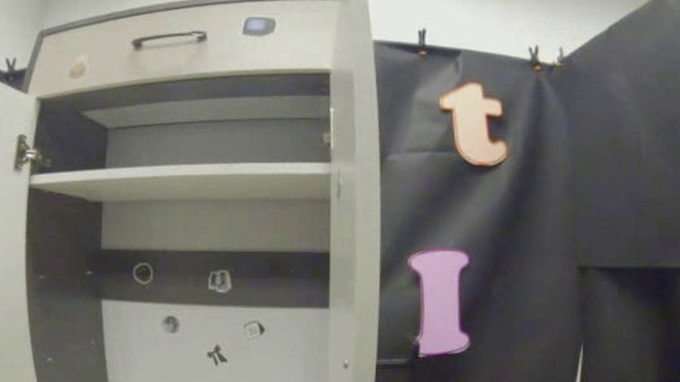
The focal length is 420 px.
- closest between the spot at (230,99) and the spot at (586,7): the spot at (230,99)
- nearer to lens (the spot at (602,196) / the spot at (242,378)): the spot at (242,378)
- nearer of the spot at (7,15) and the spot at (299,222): the spot at (299,222)
